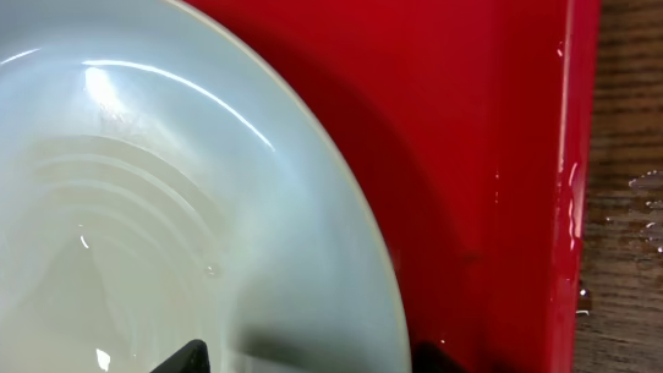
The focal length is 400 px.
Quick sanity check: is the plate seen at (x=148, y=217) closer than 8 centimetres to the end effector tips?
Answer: yes
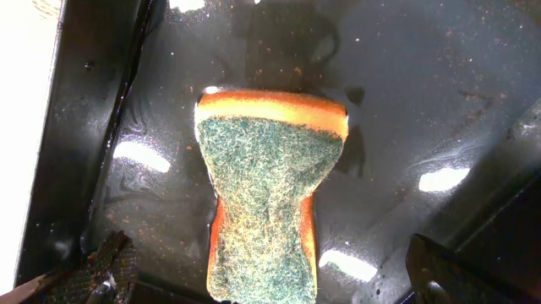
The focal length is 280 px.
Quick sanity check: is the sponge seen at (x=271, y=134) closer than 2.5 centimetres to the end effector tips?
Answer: no
